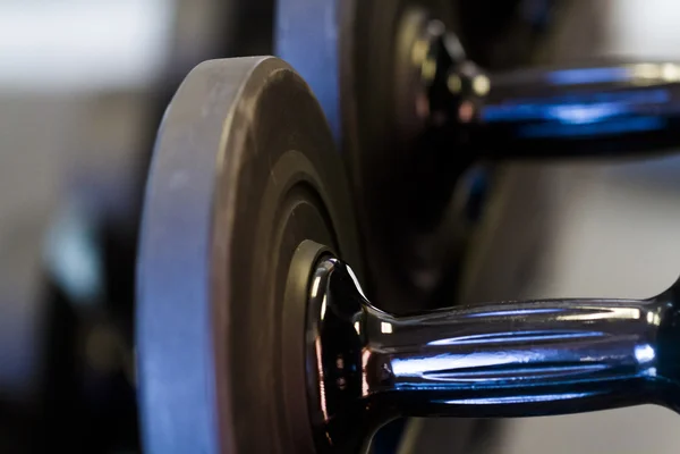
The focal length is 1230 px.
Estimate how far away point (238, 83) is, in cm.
37.5
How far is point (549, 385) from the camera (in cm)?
40.2
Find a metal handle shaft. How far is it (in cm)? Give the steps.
Position in the image: (519, 356)
Endpoints: (370, 370), (657, 350)
Apparent size = sqrt((657 - 370)^2 + (370 - 350)^2) = 288 px
Actual size: about 9.5 cm
Depth = focal length * actual size / apparent size = 1230 * 9.5 / 288 = 40.6 cm
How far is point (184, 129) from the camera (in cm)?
36.5
